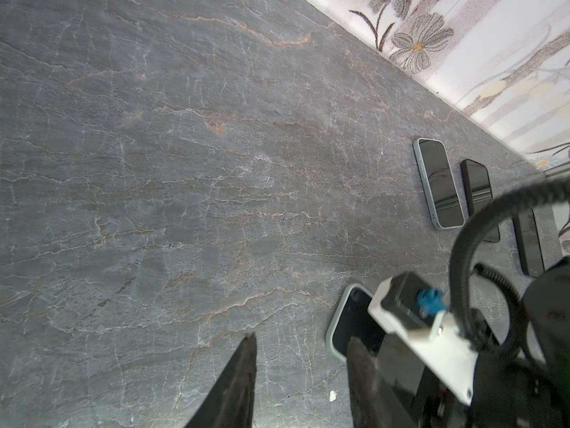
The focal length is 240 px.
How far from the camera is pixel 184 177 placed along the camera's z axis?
24.1 centimetres

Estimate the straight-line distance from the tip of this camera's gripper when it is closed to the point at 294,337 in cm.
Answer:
16.4

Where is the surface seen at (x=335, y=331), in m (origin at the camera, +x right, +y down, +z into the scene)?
(0.057, 0.121, 0.261)

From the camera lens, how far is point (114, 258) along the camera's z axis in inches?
8.05

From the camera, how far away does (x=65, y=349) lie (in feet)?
0.59

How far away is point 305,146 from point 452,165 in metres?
0.32

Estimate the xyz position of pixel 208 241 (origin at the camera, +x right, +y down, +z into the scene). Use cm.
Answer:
(-7.1, 2.5, 23.5)

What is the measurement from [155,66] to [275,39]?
0.543 feet

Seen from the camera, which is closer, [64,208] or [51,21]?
[64,208]

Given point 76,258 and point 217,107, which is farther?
point 217,107

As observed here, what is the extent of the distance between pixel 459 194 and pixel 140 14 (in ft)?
1.74

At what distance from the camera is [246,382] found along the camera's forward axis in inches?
3.15

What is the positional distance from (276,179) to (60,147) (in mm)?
189

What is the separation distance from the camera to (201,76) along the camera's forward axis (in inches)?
10.80

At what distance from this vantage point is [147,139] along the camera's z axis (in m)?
0.24

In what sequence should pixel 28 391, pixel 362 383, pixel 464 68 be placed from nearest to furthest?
pixel 362 383 → pixel 28 391 → pixel 464 68

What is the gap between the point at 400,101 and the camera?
416 mm

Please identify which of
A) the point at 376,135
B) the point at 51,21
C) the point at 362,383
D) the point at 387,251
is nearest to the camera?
the point at 362,383

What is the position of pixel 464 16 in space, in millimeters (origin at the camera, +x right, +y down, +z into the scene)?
(313, -322, 389)

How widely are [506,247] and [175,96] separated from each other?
613 millimetres

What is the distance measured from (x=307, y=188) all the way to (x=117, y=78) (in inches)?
8.50

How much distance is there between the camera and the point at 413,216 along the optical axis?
1.170 feet

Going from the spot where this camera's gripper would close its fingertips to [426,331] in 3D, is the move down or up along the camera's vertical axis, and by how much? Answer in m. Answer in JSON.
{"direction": "down", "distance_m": 0.032}

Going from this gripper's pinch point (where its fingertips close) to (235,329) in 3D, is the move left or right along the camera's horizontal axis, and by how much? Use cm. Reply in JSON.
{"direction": "left", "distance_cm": 5.1}

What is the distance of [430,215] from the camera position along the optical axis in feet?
1.23

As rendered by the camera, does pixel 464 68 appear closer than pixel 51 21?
No

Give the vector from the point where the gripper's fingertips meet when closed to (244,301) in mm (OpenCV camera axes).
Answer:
(-44, 29, 140)
